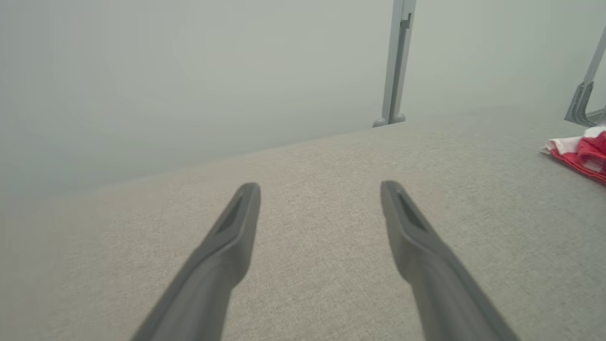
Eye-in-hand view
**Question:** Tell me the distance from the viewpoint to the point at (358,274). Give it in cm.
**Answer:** 23.0 cm

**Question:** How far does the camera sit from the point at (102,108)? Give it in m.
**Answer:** 0.598 m

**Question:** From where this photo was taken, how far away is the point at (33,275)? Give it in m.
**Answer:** 0.247 m

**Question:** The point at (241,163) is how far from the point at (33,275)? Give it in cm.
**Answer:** 21.9 cm

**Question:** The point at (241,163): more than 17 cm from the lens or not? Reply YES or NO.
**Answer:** YES

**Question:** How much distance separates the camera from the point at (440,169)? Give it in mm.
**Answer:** 352 mm

